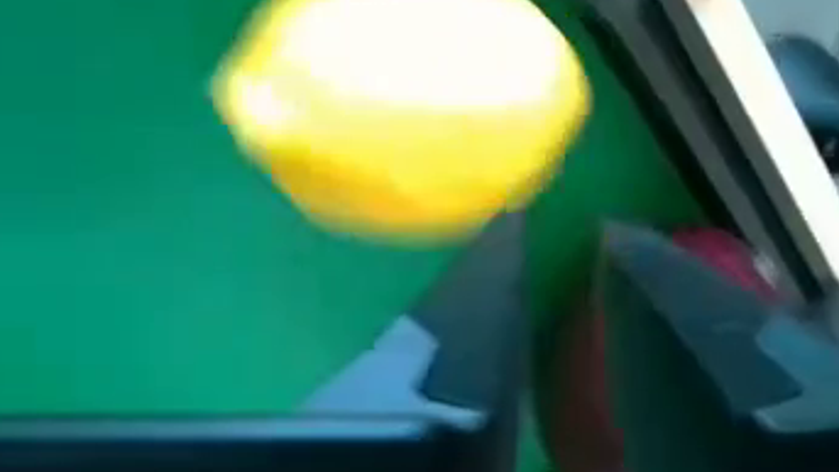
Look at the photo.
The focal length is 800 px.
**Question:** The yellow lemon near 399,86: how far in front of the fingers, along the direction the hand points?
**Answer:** 4.2 centimetres.

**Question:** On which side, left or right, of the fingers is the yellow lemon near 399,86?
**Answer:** Left.

